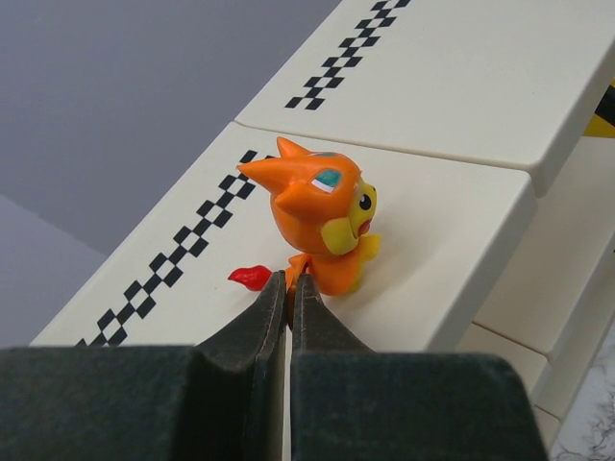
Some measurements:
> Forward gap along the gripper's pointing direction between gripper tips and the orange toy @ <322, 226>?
0.8 cm
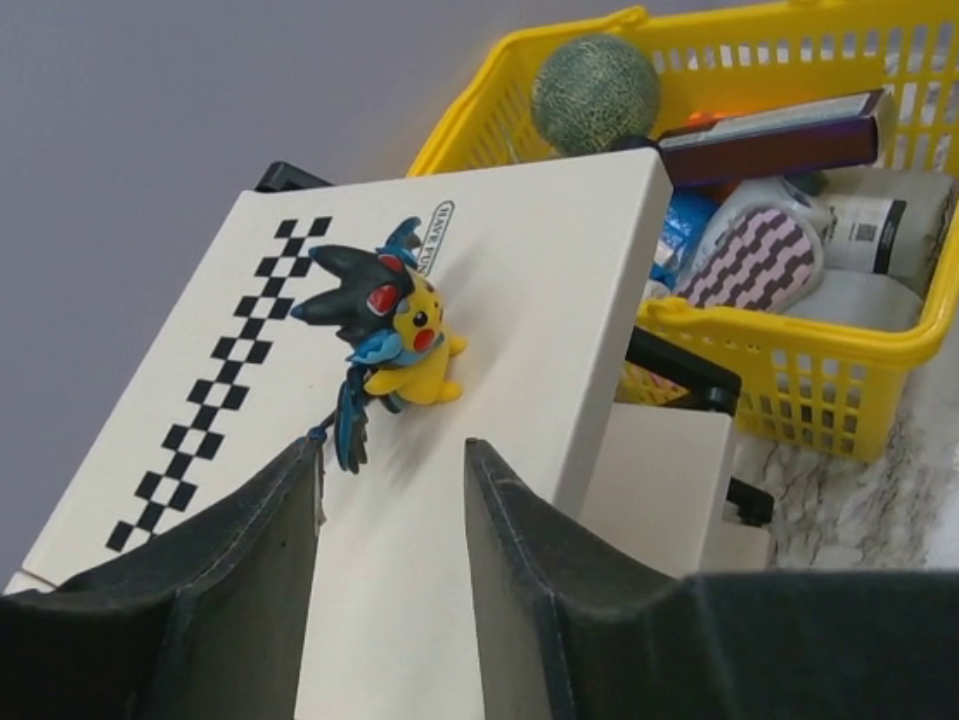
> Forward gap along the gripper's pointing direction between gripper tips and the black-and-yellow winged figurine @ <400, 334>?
6.5 cm
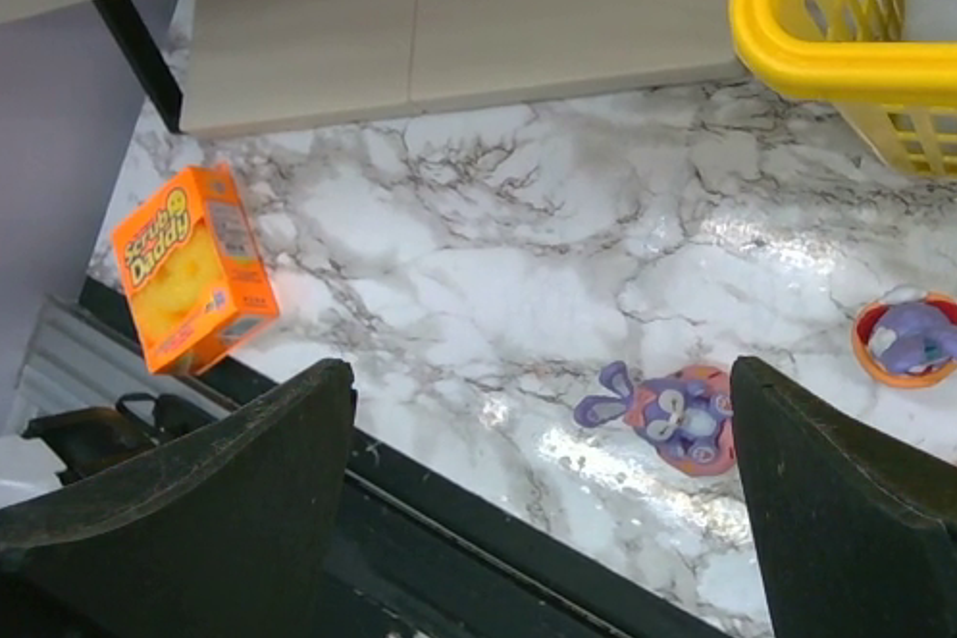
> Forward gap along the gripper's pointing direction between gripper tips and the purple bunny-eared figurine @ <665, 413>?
12.5 cm
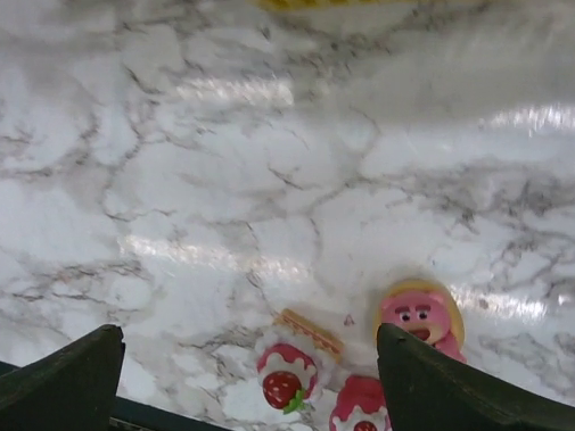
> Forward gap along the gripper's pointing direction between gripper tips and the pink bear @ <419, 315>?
6.0 cm
